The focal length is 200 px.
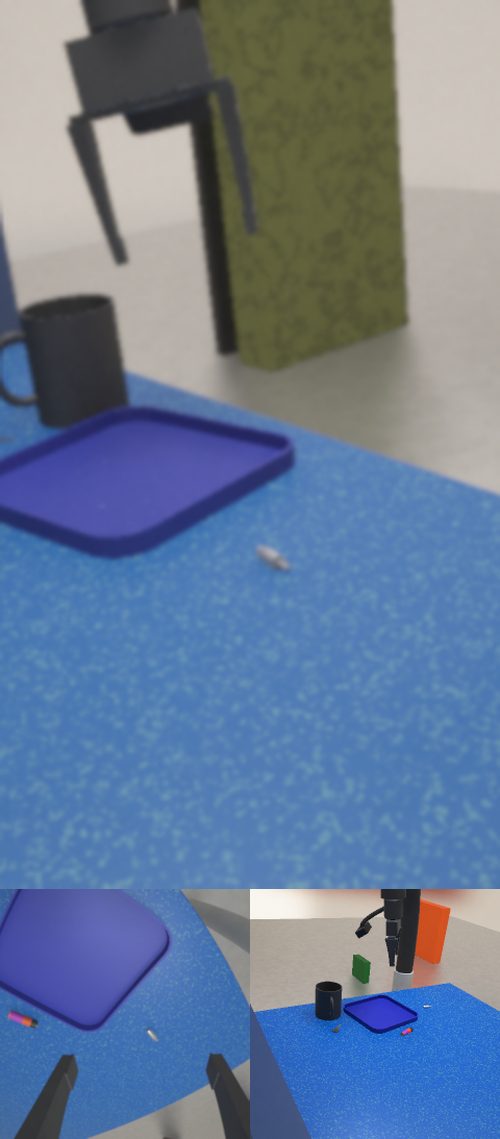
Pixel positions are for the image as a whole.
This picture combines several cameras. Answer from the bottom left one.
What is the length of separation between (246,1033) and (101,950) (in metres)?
0.339

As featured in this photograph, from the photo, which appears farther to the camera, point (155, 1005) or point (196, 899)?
point (196, 899)

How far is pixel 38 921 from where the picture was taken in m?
0.224

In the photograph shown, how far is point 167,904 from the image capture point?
227mm

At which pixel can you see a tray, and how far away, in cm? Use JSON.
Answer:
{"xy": [76, 952], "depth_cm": 25.5}

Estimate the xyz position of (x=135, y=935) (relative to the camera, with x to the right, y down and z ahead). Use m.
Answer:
(0.012, -0.099, 0.248)

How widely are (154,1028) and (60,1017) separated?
157mm

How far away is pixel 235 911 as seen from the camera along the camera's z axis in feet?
2.759

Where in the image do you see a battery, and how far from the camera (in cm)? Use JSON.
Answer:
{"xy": [23, 1019], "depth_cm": 30.2}

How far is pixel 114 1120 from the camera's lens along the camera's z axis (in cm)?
56.9

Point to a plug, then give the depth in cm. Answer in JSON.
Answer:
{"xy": [152, 1034], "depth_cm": 34.4}

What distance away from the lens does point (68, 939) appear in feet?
0.799

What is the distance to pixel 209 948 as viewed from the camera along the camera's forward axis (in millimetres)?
266

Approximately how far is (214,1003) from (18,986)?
0.314 meters

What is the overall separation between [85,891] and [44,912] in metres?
0.056

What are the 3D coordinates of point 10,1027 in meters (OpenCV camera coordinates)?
(-0.203, 0.024, 0.326)

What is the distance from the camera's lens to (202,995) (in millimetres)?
313

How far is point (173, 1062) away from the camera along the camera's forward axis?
413 millimetres
